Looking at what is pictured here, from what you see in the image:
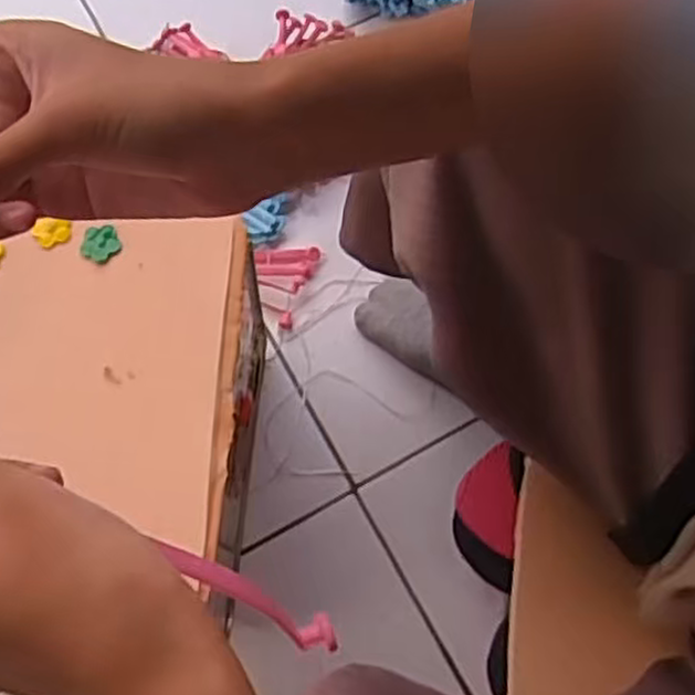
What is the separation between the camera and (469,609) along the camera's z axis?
2.140 ft

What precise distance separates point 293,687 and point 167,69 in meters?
0.511

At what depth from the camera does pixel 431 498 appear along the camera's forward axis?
2.240ft

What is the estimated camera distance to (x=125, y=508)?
44.3cm

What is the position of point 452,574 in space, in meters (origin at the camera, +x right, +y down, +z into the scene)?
(0.074, 0.165, 0.664)

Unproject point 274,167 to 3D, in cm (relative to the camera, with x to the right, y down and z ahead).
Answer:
(-2.4, -5.9, 25.8)

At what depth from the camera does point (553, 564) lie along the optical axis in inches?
21.60

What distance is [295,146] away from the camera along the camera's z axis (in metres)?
0.255

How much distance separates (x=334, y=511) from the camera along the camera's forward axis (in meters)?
0.674

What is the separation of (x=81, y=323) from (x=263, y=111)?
0.792 ft

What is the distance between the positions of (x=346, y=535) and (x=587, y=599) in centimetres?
19.4

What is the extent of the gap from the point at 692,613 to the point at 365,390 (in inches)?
12.73

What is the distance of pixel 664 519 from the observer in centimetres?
45.9

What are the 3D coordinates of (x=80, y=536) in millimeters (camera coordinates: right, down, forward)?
(-70, 48, 214)

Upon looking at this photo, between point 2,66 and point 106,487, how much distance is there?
10.32 inches

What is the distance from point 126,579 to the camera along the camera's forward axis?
0.213 meters

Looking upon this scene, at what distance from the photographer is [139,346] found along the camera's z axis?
1.472ft
